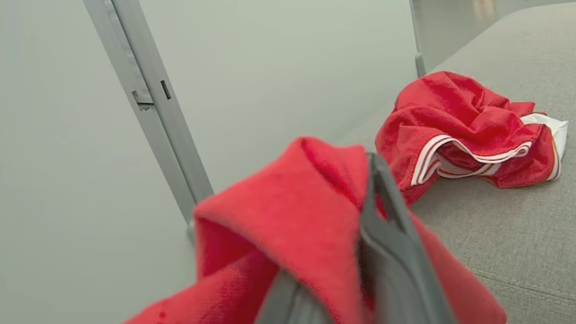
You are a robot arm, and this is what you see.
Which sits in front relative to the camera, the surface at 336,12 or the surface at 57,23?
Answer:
The surface at 57,23
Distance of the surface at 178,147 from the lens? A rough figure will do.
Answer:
838 mm
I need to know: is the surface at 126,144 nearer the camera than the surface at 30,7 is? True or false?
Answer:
False
